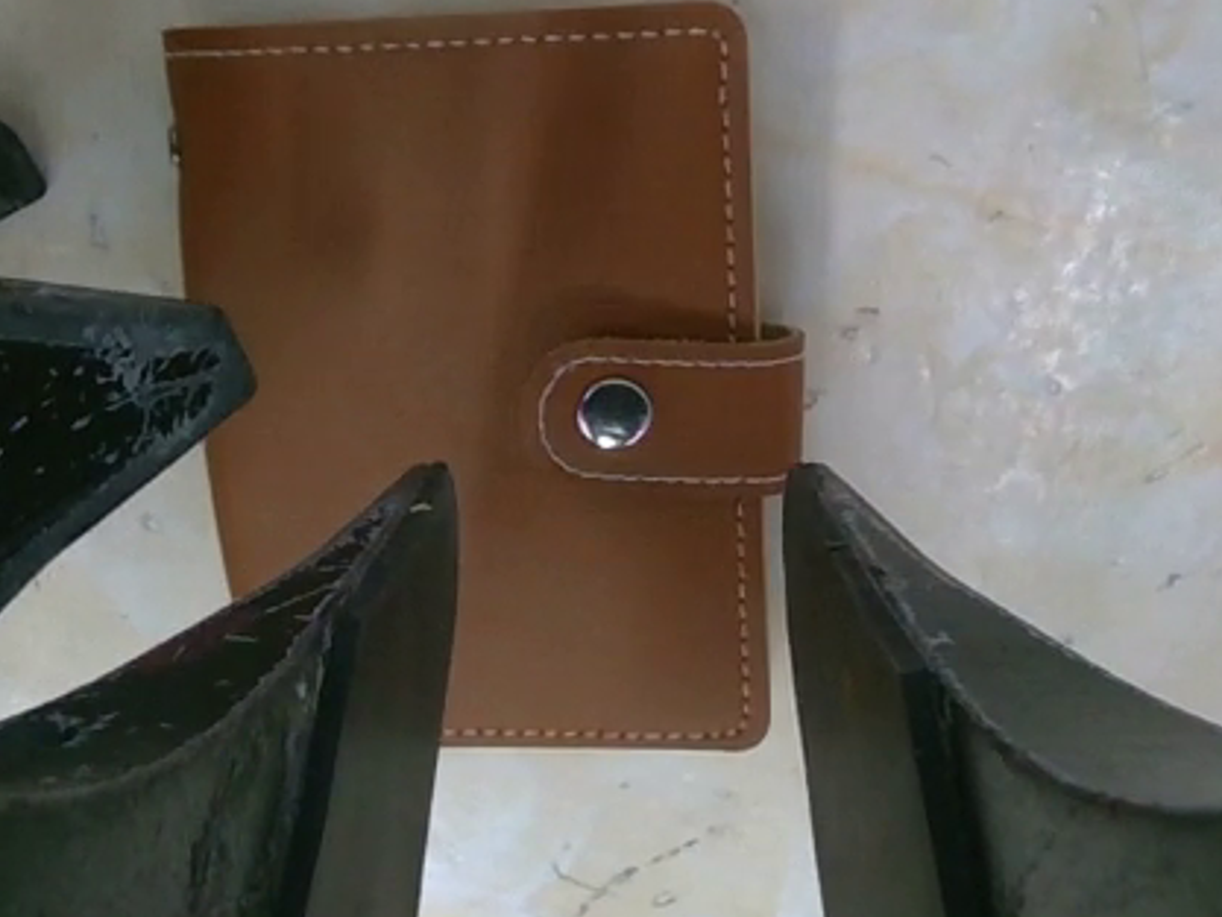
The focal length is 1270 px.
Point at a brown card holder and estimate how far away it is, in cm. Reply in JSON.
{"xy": [467, 232], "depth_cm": 16.7}
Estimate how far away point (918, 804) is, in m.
0.076
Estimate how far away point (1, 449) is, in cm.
12.1
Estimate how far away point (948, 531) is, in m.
0.190
